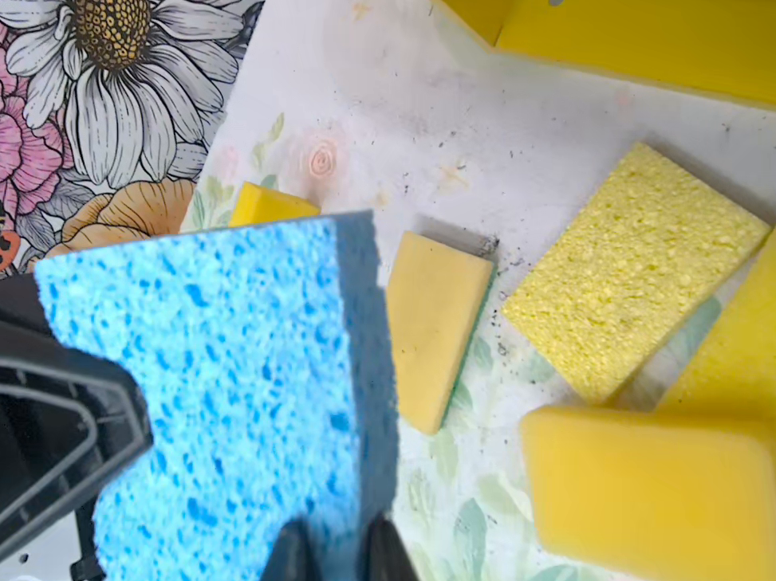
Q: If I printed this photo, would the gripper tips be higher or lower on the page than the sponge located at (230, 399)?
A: lower
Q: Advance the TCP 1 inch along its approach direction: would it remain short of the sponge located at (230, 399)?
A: nope
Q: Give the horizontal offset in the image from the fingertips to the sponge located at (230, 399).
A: left: 0.7 inches
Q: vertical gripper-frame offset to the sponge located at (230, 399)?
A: up: 0.8 inches
